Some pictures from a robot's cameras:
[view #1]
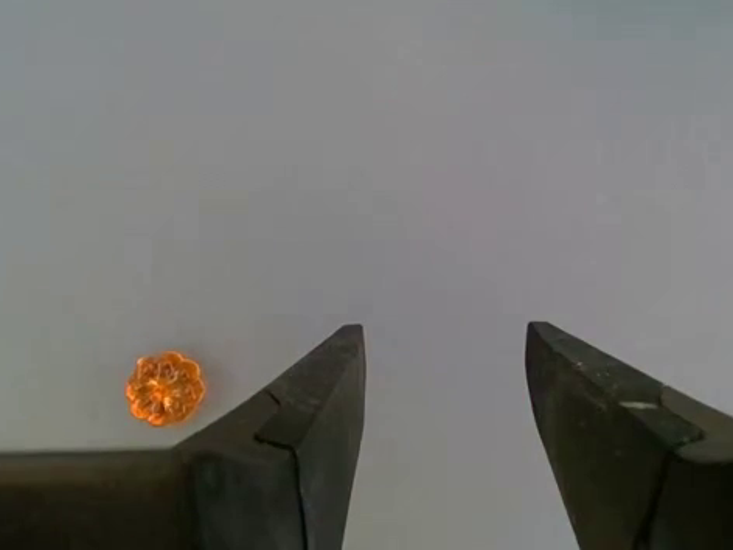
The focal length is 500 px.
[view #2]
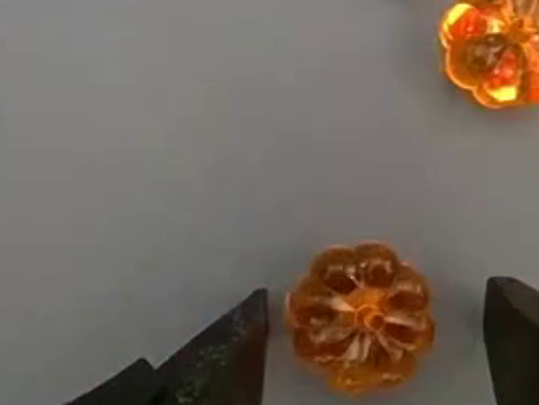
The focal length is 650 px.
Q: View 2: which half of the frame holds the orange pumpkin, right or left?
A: right
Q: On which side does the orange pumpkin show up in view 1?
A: left
